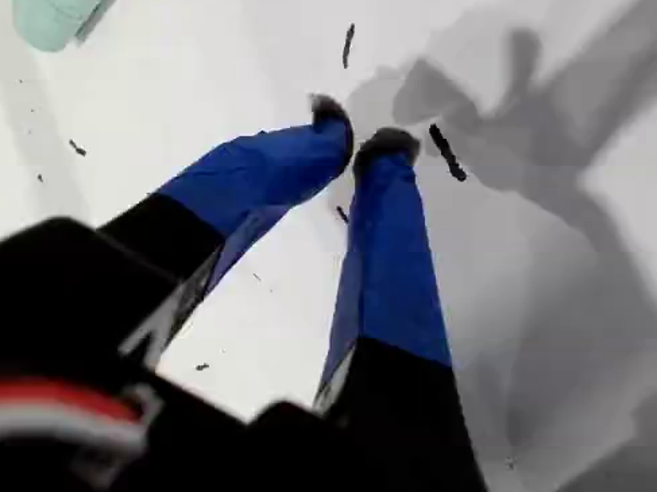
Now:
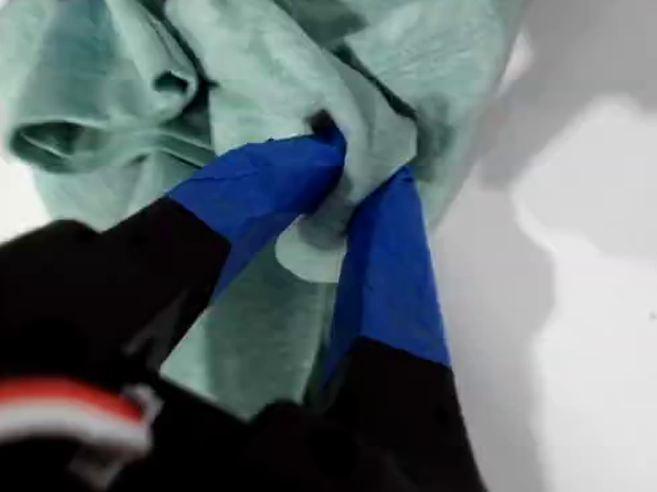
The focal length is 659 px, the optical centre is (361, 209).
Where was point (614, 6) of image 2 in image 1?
out of view
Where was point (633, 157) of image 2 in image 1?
out of view
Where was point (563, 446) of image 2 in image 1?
out of view
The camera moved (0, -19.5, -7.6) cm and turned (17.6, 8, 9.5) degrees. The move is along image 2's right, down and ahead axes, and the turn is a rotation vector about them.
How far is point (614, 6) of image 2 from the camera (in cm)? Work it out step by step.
Match in image 1: out of view, so can't triangulate
Depth ≈ 19.1 cm
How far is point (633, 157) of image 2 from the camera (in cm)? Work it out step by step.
Match in image 1: out of view, so can't triangulate
Depth ≈ 19.1 cm
